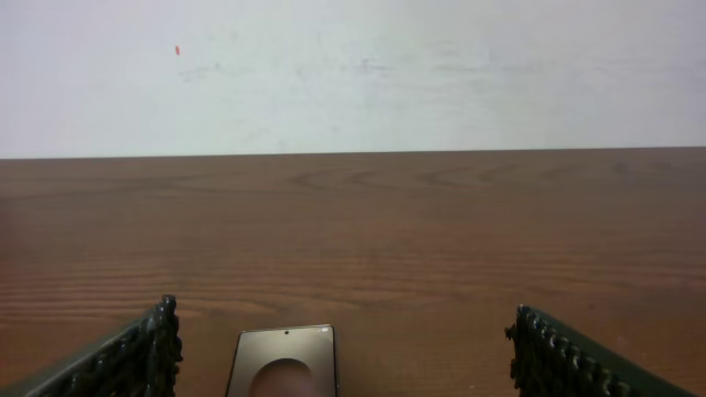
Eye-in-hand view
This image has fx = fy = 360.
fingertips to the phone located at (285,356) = 20 cm
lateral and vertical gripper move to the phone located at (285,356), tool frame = left: 5 cm / down: 16 cm
